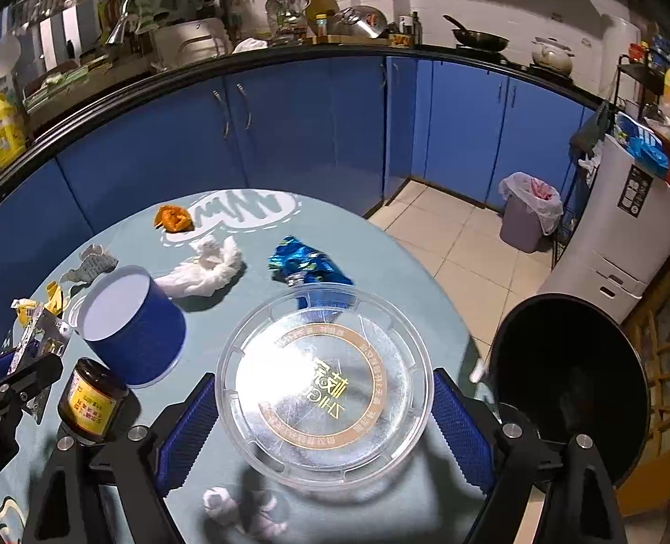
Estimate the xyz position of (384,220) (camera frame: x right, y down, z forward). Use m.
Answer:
(0.235, -0.246, 1.326)

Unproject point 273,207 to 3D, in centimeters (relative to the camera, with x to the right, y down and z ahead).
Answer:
(-6.9, -7.5, 31.6)

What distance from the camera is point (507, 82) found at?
2.929ft

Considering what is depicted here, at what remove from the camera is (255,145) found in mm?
641

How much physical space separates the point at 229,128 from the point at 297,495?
662 mm

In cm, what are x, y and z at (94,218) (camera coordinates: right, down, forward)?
(-43.6, -10.9, 37.9)

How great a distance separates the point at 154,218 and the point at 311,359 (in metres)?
0.330

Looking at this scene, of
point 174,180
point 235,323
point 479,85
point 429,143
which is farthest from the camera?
point 429,143

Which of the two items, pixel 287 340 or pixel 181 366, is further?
pixel 181 366

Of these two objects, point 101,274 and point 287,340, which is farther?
point 101,274

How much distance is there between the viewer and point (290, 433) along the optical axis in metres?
0.099

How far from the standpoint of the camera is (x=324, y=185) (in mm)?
949

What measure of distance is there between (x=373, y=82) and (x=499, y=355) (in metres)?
1.055

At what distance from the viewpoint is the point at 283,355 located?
11.8 cm

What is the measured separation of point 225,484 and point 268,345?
9.3 cm

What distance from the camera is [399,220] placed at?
4.336 feet

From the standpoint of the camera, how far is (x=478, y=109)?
42.46 inches

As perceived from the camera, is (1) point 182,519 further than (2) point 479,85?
No

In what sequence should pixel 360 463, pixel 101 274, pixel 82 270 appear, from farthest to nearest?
pixel 101 274 → pixel 82 270 → pixel 360 463

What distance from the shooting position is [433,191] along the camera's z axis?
5.007 feet

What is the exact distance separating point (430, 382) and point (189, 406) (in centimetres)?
9.2

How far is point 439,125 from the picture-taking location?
50.04 inches

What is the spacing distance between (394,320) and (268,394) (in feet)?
0.208
